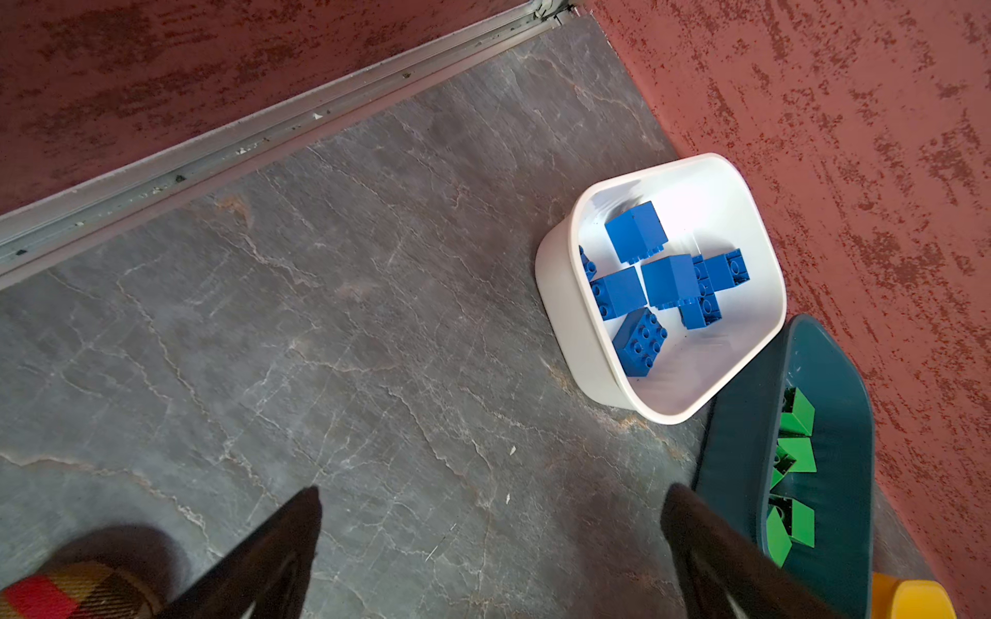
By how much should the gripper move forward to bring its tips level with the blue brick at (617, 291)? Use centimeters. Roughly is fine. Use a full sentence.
Counting only the direction the gripper points, the blue brick at (617, 291) is ahead of the jaw tips by 19 centimeters.
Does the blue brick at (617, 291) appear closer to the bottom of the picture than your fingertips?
No.
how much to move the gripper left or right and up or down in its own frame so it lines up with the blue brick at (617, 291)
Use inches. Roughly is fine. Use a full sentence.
In the gripper frame, pointing the fingers straight at the blue brick at (617, 291) calls for a shift of 4 inches to the right and 1 inch down.
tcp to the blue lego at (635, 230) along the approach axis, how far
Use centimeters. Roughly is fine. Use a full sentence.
To be level with the blue lego at (635, 230), the gripper must still advance 24 centimeters.
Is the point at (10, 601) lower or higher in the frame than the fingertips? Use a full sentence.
The point at (10, 601) is lower in the frame.
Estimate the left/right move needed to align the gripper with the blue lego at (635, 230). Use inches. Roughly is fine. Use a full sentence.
The left/right gap between the gripper fingers and the blue lego at (635, 230) measures 5 inches to the right.
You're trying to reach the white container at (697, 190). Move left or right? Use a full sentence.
The side of the gripper that the white container at (697, 190) is on is the right.
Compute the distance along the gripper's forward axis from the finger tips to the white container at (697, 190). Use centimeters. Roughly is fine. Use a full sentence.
The approach depth from the fingertips to the white container at (697, 190) is about 30 centimeters.
